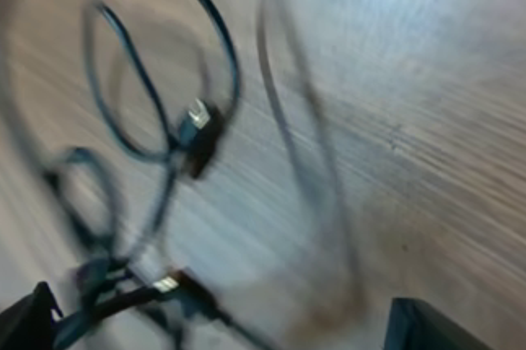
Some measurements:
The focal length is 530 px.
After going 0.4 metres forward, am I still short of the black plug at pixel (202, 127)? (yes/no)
No.
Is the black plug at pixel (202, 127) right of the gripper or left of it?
Left.
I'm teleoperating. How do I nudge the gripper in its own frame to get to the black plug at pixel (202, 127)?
Left by 0.016 metres / down by 0.058 metres / forward by 0.212 metres.
